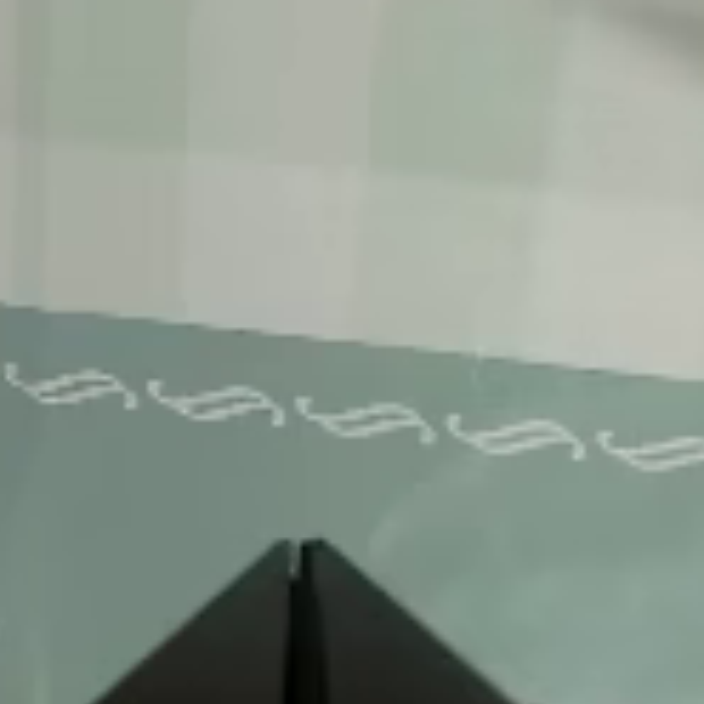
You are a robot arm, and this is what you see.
Can you estimate how far the spot at (x=587, y=576) is from the spot at (x=326, y=201)? Give it in centimetres. Format: JSON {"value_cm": 12}
Could you estimate how far the spot at (x=139, y=178) is from the camera? Give it in centimetres. Format: JSON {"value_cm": 30}
Looking at this photo, what's the depth of the spot at (x=326, y=201)? Give it in centimetres. Format: JSON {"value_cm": 30}
How far away from the viewer does the spot at (x=508, y=167) sit? Give it in centimetres. Format: JSON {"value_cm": 30}
distance camera the spot at (x=536, y=275)
Give it in centimetres. Format: JSON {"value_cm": 31}
Now find how far the spot at (x=405, y=286) is from the spot at (x=139, y=178). Give it in centimetres. Format: JSON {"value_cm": 7}
